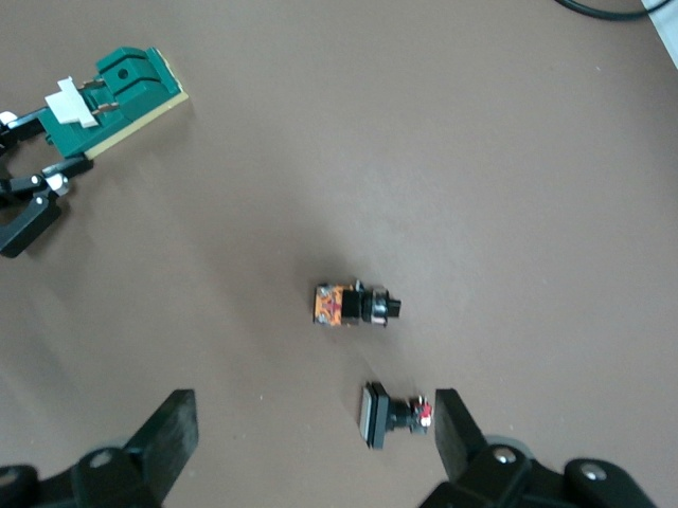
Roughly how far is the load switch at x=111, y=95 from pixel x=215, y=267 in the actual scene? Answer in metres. 0.174 m
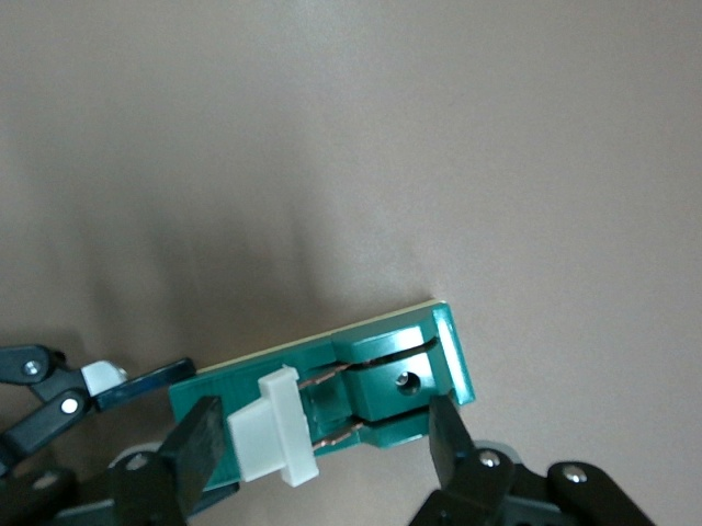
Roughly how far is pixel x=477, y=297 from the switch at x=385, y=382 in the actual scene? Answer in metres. 0.075 m
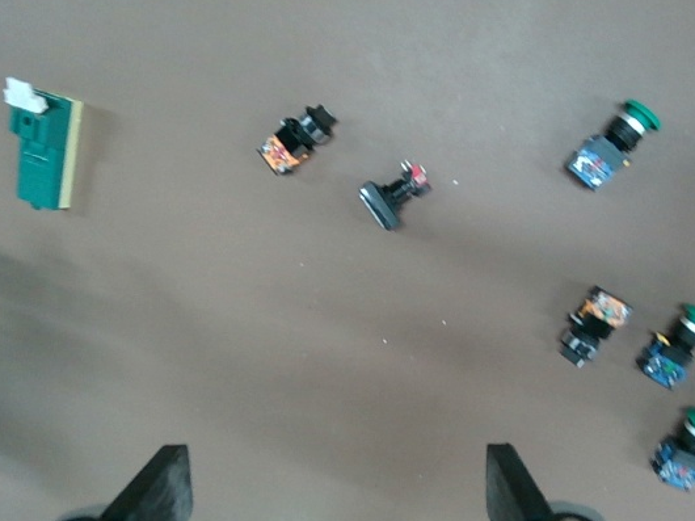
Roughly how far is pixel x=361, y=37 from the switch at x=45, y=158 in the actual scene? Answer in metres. 0.355 m
